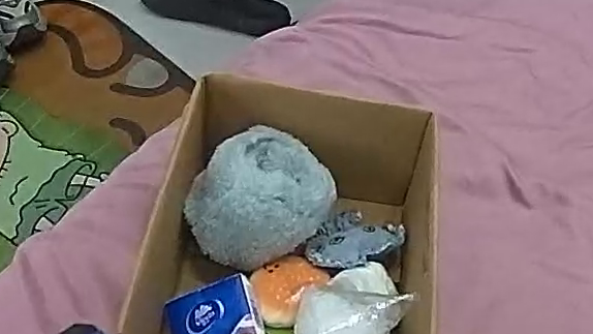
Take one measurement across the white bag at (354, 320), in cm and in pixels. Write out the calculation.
True span ≈ 5.6 cm
Edges: (296, 314), (396, 326)
Span in the image = √((396 − 296)² + (326 − 314)²) = 101 px
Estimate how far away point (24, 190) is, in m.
1.063
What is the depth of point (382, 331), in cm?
39.6
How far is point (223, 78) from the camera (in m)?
0.482
